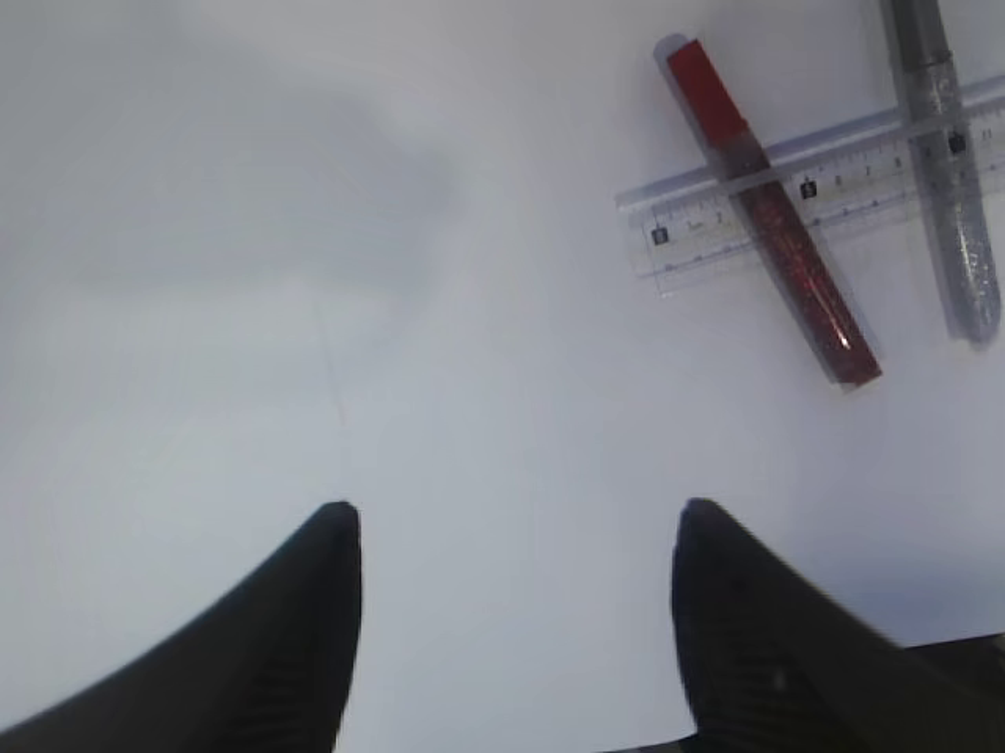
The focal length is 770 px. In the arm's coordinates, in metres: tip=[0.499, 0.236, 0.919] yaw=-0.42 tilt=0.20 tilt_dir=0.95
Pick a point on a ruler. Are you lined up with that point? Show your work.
Ruler: pixel (845, 173)
Going straight down, the gripper lands at: (494, 366)
Error right in the picture ≈ 0.115 m
Error up in the picture ≈ 0.067 m
Picture right, in the arm's axes = (cos(yaw), sin(yaw)) = (cos(-0.42), sin(-0.42)) = (0.913, -0.408)
Picture up, in the arm's axes = (-sin(yaw), cos(yaw)) = (0.408, 0.913)
Move = error right × picture right + error up × picture up = 0.115 × (0.913, -0.408) + 0.067 × (0.408, 0.913) = (0.132, 0.014) m
Target = tip + move = (0.499, 0.236) + (0.132, 0.014) = (0.631, 0.250) m
Distance to move = √(0.132² + 0.014²) = 0.133 m
Lined up (within 0.02 m)? 0.133 ≥ 0.02, so no
